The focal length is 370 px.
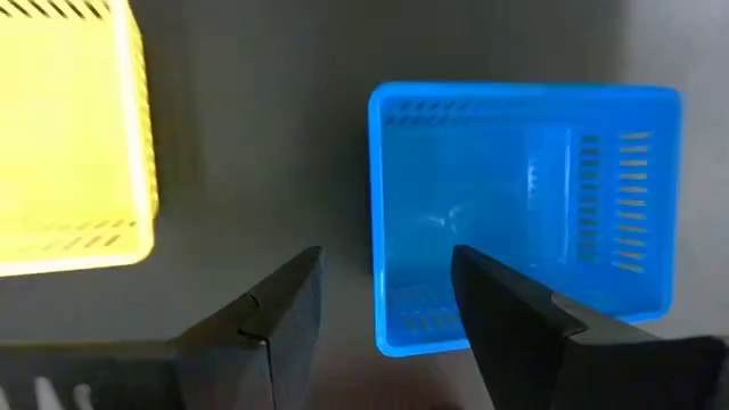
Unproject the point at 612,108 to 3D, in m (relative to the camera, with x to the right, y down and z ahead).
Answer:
(0.126, -0.048, 0.185)

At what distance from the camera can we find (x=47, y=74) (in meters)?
0.170

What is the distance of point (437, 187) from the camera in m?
0.214

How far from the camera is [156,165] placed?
184 mm

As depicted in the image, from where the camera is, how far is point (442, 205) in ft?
0.706

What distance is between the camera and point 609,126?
0.669 feet

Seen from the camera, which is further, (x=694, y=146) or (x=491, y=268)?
(x=694, y=146)

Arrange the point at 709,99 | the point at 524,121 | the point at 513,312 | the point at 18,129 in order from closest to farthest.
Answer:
the point at 513,312
the point at 18,129
the point at 524,121
the point at 709,99

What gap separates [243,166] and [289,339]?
0.457ft

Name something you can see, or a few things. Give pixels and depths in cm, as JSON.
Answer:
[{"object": "blue basket", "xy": [524, 211], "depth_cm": 22.6}]

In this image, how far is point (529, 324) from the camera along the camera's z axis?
0.230ft

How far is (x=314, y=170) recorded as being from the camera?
7.88 inches

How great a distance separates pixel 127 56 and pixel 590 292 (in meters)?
0.244

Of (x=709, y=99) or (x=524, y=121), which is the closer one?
(x=524, y=121)

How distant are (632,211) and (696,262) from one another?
0.114 metres

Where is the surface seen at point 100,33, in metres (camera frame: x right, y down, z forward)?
(-0.123, -0.080, 0.172)

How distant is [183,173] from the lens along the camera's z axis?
0.187 meters

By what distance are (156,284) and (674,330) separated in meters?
0.336
